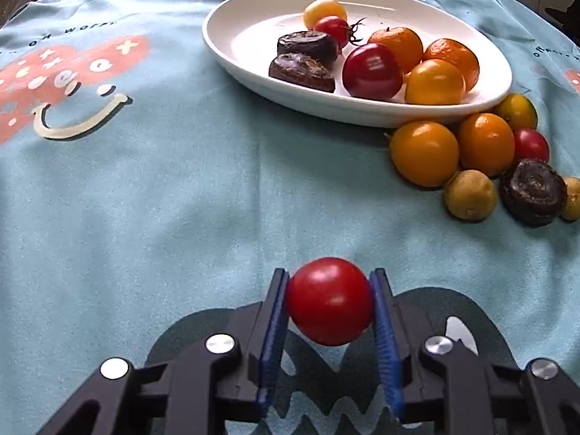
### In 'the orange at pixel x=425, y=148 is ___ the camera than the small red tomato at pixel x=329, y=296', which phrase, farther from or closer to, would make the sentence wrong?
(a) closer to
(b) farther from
a

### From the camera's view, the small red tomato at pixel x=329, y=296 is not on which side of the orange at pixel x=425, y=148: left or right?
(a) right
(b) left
a

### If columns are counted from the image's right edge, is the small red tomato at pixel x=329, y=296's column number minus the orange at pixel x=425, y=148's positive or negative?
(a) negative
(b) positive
b

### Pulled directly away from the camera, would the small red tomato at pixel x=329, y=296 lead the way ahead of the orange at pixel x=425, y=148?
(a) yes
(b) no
b

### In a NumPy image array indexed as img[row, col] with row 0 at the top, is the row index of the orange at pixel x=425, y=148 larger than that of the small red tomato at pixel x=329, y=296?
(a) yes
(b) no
b

